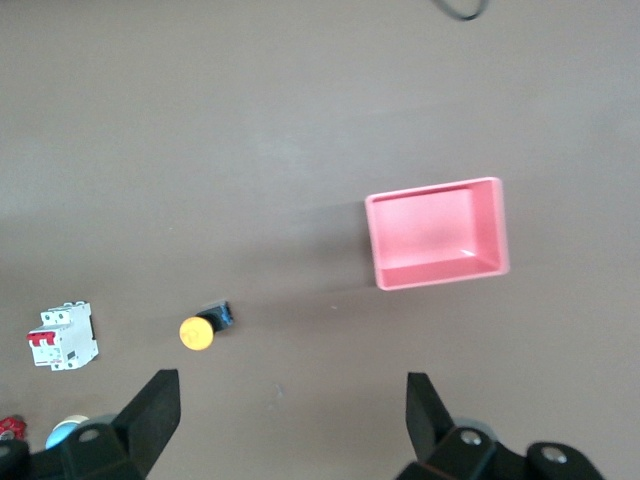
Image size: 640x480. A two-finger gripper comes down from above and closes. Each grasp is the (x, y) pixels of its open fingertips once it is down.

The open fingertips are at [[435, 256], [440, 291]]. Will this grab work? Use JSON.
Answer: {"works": true}

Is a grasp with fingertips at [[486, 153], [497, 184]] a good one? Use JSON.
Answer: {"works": false, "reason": "slips"}

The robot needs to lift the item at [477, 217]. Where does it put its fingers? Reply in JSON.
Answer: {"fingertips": [[466, 286], [468, 251]]}

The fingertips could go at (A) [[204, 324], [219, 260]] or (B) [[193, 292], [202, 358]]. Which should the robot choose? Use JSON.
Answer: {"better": "B", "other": "finger_hits_object"}

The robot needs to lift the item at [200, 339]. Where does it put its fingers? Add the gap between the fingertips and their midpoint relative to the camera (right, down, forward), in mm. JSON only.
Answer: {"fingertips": [[186, 308], [222, 342]], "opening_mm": 60, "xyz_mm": [-143, 101, 468]}

